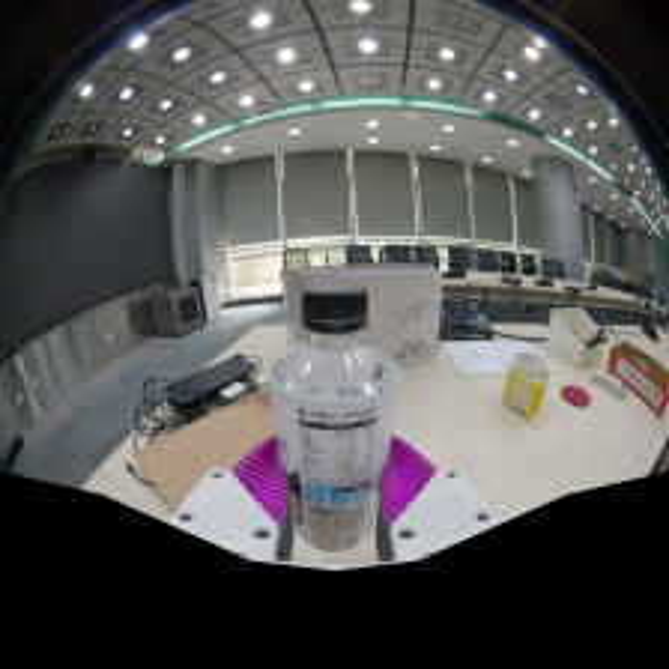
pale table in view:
true
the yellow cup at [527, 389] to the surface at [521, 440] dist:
9.0 cm
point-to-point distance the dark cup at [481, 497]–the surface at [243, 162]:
no dark cup in this image
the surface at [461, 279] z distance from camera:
188.1 cm
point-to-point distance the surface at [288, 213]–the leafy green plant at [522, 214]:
no leafy green plant in view
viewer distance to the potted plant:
not visible
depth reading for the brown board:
33.7 cm
